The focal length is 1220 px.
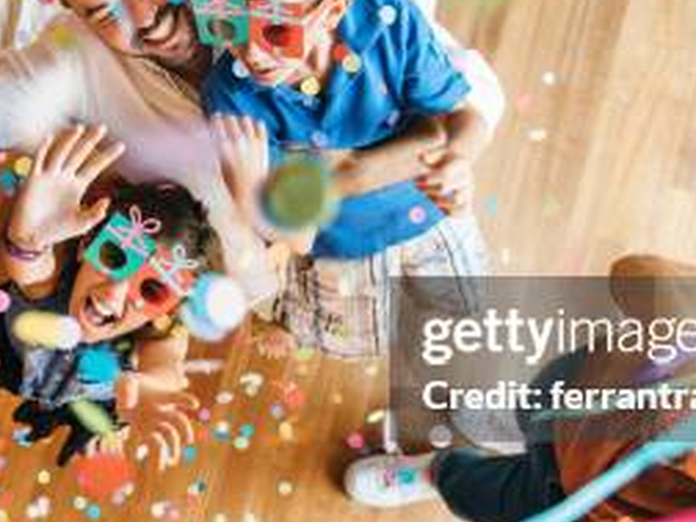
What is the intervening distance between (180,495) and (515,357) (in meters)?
0.72

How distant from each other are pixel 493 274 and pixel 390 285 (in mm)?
535

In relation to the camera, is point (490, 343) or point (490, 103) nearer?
point (490, 103)

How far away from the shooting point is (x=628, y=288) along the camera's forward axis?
2.08m

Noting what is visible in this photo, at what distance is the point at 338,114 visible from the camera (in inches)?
67.8

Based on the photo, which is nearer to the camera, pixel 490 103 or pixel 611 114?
pixel 490 103

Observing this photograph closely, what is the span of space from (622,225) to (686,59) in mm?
399

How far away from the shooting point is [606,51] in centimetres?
270

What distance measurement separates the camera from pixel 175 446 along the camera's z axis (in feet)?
7.63

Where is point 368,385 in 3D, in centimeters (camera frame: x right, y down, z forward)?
(4, 25, 255)

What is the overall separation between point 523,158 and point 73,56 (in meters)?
1.16

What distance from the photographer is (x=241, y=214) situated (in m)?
1.82

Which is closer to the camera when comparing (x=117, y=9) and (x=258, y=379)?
(x=117, y=9)

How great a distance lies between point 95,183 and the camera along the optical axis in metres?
1.96

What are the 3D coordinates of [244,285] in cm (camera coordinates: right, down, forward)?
(-18, 4, 207)

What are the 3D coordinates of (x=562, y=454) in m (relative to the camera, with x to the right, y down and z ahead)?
(0.33, 0.30, 1.98)

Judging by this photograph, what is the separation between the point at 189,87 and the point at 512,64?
1.10 meters

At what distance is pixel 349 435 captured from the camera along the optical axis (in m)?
2.54

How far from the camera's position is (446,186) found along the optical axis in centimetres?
180

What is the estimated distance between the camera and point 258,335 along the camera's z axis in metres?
2.48

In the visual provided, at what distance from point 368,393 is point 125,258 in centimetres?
90

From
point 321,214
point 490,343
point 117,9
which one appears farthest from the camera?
point 490,343

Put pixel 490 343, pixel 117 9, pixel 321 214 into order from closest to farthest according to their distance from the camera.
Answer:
pixel 117 9 < pixel 321 214 < pixel 490 343
